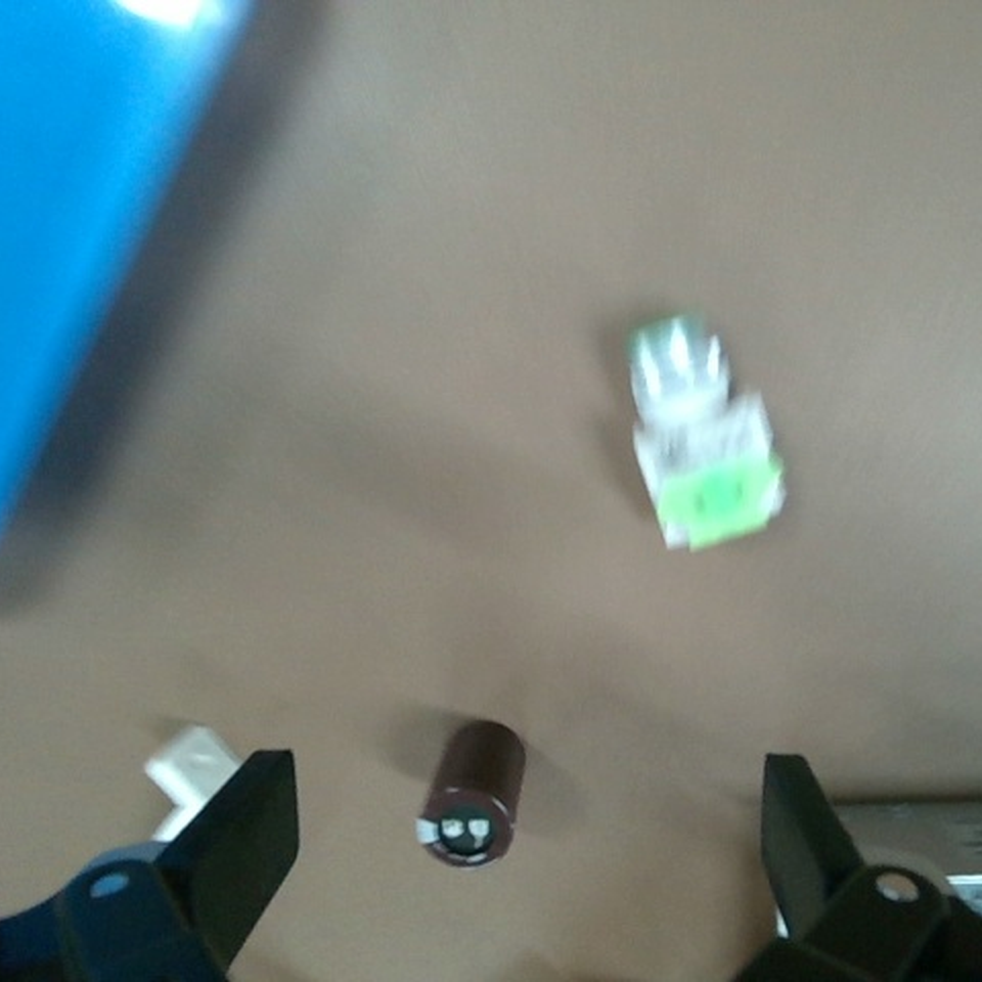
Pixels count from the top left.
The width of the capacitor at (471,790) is 2.8 cm.
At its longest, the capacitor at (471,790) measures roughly 4.8 cm.
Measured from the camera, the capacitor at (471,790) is 24.2 cm away.
